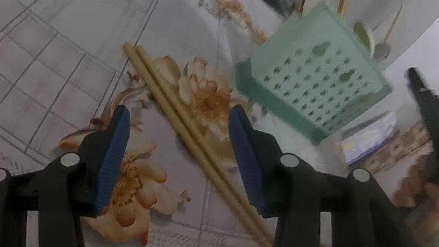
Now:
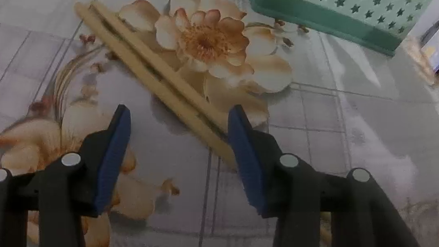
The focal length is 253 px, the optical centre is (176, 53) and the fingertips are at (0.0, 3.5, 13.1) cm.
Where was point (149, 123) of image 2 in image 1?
[174, 152]
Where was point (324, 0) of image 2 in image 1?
[286, 97]
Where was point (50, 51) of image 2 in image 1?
[104, 78]
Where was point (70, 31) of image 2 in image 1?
[120, 65]
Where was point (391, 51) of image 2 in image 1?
[318, 141]
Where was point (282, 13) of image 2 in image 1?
[255, 96]
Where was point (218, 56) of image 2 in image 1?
[214, 117]
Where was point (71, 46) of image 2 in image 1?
[121, 79]
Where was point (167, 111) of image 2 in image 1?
[185, 146]
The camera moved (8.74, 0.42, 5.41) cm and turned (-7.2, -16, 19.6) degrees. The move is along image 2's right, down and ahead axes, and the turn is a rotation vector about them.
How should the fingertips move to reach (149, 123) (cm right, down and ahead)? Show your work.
In image 1: (174, 152)
Lens distortion: small
Corrected for the turn = (174, 152) rotated by (7.2, 16, -19.6) degrees = (273, 104)
Disparity in x = 273 - 149 = 124 px
Pixels from centre = 273 - 176 = 97 px
Depth = (focal length · move right - pixels from centre · move ahead) / disparity = (253 · 8.74 - 97 · 5.41) / 124 = (2211.22 - 524.77) / 124 = 1686.45 / 124 = 13.6 cm
Right of the camera ≈ -1.5 cm
Down from the camera ≈ 3.9 cm
From the fingertips = (right, down, depth) - fingertips = (-1.5, 3.9, 13.6) - (0.0, 3.5, 13.1) = (-1.5, 0.4, 0.5) cm
If I closed now, would that point be between the fingertips? yes
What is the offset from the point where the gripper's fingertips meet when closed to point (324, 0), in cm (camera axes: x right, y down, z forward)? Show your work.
In image 1: (286, 97)
Lens distortion: too large to triangulate
Estimated depth ≈ 18.7 cm
Right of the camera ≈ 12.8 cm
Down from the camera ≈ -4.5 cm
From the fingertips = (right, down, depth) - fingertips = (12.8, -4.5, 18.7) - (0.0, 3.5, 13.1) = (12.8, -8.0, 5.6) cm
If I closed now, would that point be between the fingertips? no
